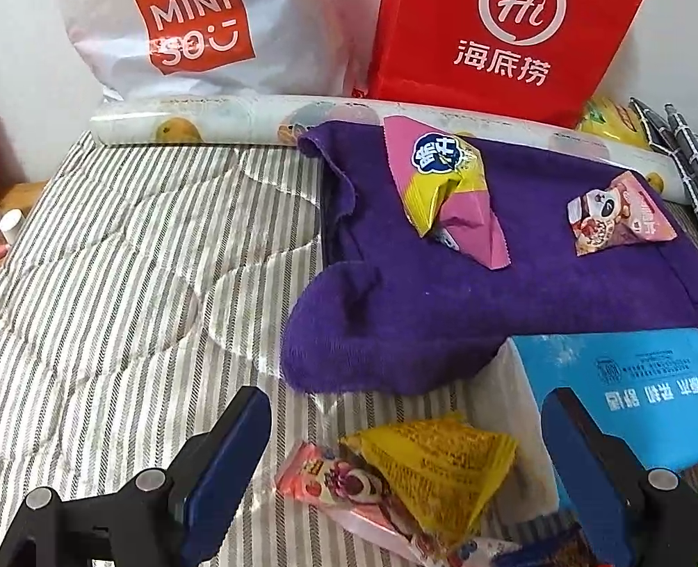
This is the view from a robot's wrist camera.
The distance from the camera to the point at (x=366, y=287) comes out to 25.8 centimetres.
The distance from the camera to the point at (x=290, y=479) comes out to 17.4 centimetres.
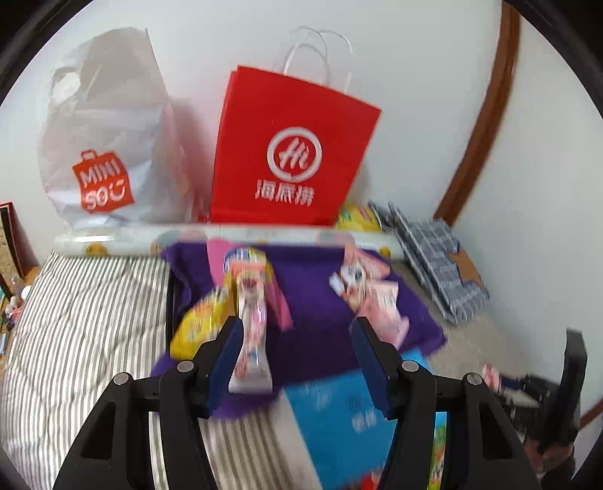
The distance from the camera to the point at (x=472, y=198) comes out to 56.0 centimetres.
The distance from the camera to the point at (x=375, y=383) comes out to 7.5 centimetres.
